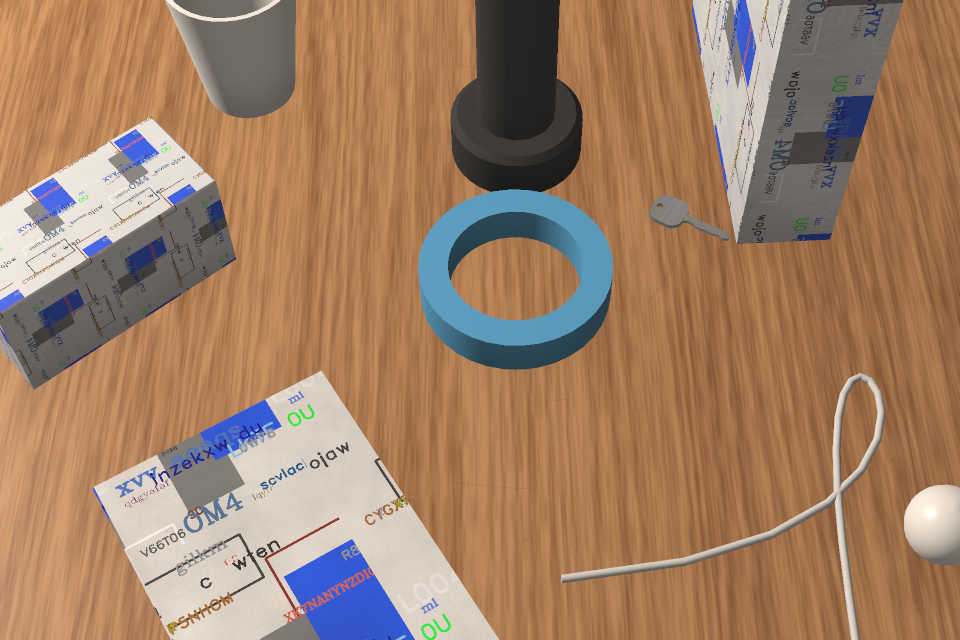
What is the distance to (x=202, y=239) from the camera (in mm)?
792

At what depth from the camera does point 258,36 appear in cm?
82.6

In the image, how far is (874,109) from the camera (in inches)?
34.88

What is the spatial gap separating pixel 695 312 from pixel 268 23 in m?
0.30

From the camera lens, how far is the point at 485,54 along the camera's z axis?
784 millimetres

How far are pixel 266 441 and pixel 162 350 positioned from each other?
9.3 centimetres

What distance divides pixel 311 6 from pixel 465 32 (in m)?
0.11

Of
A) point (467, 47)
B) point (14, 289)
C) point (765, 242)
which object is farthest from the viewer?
point (467, 47)

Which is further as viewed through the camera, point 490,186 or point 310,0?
point 310,0

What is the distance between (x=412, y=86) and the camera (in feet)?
2.96

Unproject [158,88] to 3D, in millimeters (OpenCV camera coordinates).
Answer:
(-206, -148, 906)

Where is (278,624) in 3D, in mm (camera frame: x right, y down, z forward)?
(-98, 148, 686)

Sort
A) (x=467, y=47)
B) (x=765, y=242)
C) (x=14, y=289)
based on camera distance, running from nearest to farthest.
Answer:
1. (x=14, y=289)
2. (x=765, y=242)
3. (x=467, y=47)

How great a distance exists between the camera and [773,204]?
798 mm

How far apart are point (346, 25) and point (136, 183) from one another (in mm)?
229

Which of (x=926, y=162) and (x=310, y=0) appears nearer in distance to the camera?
(x=926, y=162)

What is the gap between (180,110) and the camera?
2.934ft

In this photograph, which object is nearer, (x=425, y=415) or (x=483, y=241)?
(x=425, y=415)

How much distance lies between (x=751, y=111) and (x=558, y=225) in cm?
12.5

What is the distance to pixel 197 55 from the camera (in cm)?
84.6

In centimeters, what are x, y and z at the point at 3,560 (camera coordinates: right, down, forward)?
(-24.3, 12.3, 72.0)

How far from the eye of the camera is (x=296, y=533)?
28.09 inches

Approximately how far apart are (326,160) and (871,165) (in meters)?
0.33
